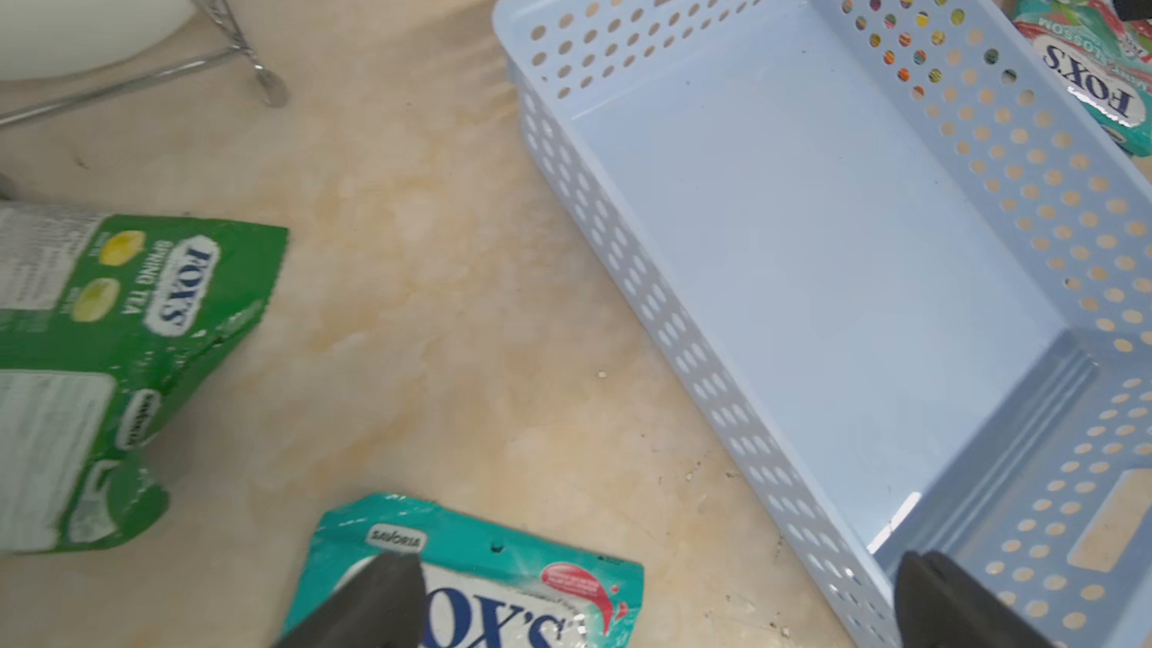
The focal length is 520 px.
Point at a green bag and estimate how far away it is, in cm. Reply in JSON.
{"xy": [67, 318], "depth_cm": 19.8}
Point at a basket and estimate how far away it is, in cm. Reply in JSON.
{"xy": [977, 366], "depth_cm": 30.4}
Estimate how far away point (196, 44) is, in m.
0.257
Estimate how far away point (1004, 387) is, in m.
0.303
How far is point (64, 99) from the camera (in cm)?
23.2
